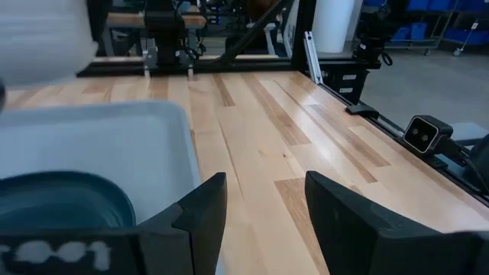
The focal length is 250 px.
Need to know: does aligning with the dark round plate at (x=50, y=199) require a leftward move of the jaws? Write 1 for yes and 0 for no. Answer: 1
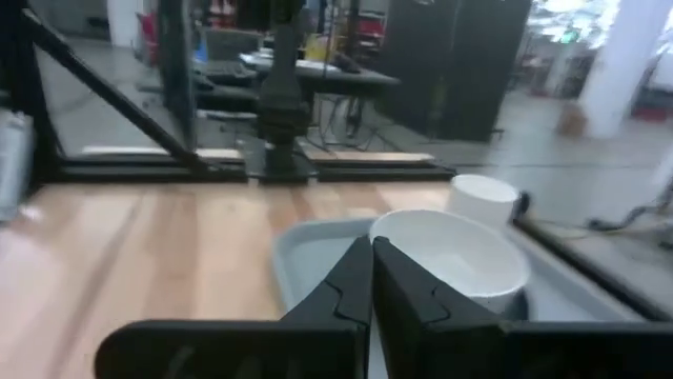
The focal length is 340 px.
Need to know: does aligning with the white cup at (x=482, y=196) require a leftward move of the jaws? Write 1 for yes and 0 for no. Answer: 0
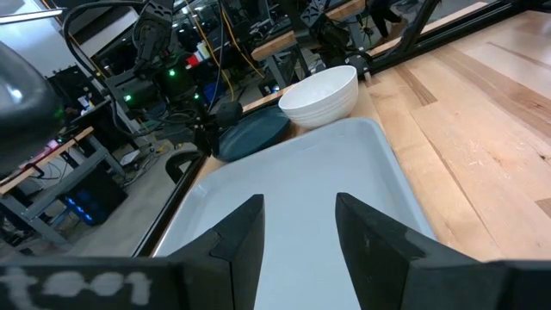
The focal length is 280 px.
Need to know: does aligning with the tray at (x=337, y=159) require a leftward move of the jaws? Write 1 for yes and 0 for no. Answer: 0
